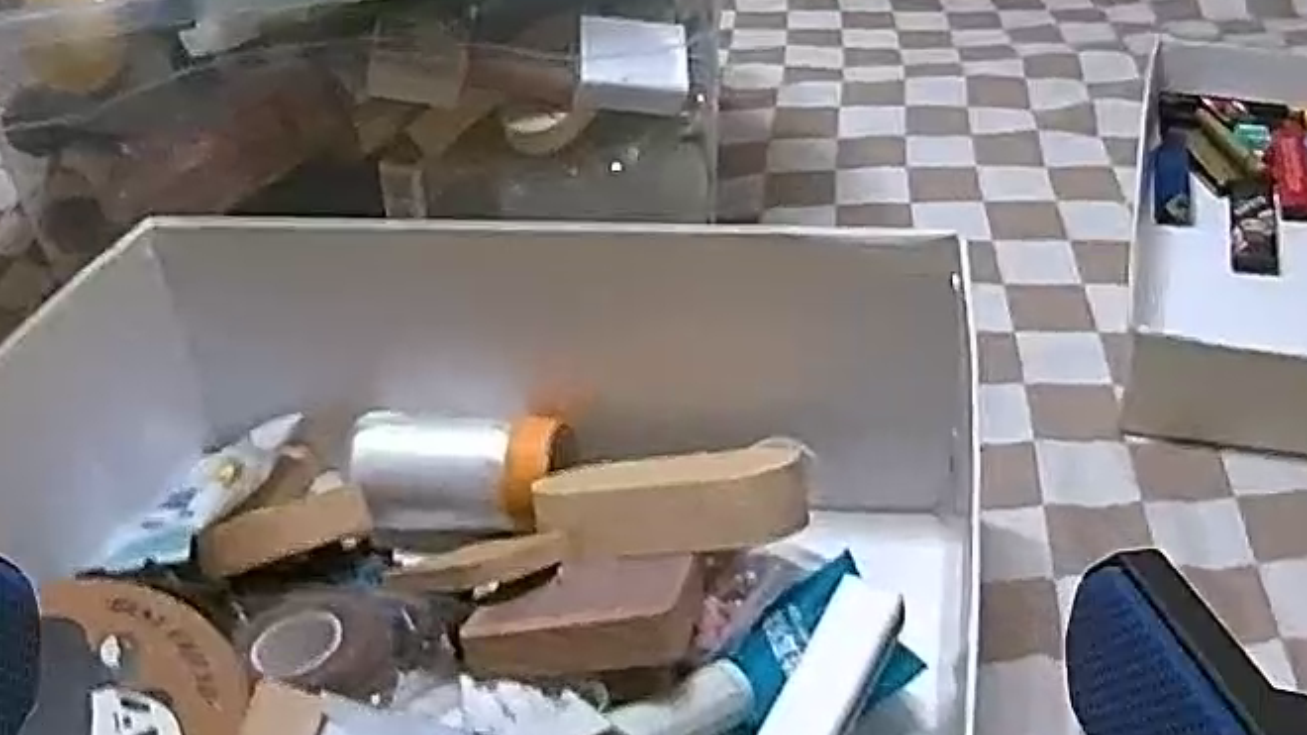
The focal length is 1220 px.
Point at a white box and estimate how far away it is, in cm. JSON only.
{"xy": [664, 343], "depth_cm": 41.8}
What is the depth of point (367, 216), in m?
0.539
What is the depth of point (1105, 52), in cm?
75.9
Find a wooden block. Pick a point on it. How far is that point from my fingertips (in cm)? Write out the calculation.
Where the fingertips would meet: at (570, 544), depth ≈ 12.9 cm
Wooden block: at (751, 494), depth ≈ 36.4 cm
Ahead = object depth - fingertip depth = 36.4 - 12.9 = 23.5 cm
Right of the fingertips ≈ 5.7 cm
Down from the fingertips ≈ 5.1 cm
Straight-line distance = sqrt(ahead^2 + right^2 + down^2) = sqrt(23.5^2 + 5.7^2 + 5.1^2) = 24.7 cm
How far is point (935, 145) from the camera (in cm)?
67.2
